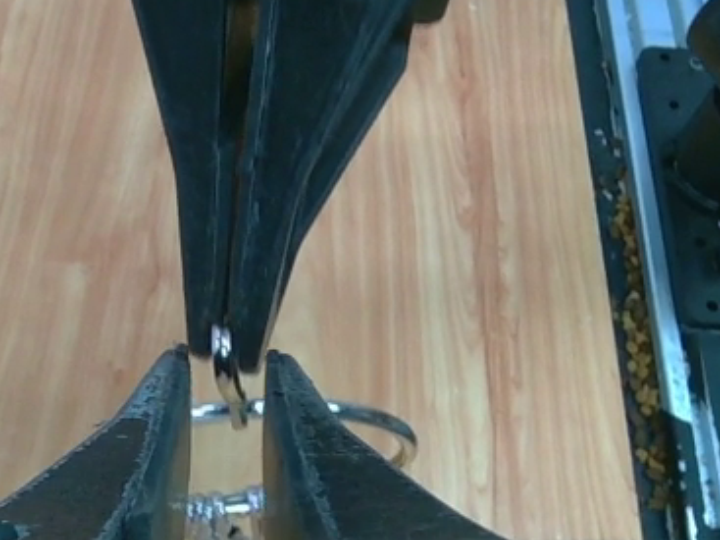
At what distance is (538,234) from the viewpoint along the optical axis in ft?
1.654

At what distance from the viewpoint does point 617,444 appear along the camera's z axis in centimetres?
44.4

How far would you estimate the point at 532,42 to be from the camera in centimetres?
58.2

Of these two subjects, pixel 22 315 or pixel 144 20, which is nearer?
pixel 144 20

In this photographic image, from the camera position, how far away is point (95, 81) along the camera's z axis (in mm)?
530

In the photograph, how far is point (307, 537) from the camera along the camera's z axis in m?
0.075

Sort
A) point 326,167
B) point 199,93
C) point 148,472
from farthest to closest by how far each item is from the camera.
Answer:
point 326,167
point 199,93
point 148,472

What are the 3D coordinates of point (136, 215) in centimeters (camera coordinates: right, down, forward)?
(-13.1, -3.2, 48.2)

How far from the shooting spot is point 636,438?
467 mm

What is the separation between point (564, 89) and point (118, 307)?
0.312 meters

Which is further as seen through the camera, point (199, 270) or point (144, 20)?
point (199, 270)

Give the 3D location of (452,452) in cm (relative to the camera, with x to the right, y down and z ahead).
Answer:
(4.4, 9.1, 43.2)

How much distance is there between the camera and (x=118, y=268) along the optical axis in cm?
46.3

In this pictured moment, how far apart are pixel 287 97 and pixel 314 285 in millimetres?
342

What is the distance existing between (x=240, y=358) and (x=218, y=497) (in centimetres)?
26.2

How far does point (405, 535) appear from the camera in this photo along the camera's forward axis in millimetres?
76

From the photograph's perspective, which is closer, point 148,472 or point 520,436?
point 148,472

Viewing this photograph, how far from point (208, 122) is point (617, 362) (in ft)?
1.232

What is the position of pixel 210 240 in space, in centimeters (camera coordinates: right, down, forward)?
(-2.6, -0.5, 14.4)

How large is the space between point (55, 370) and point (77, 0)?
0.276 m

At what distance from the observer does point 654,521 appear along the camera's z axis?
444mm

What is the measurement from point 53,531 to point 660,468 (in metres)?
0.431

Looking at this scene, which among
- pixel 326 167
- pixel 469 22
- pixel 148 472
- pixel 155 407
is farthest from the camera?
pixel 469 22
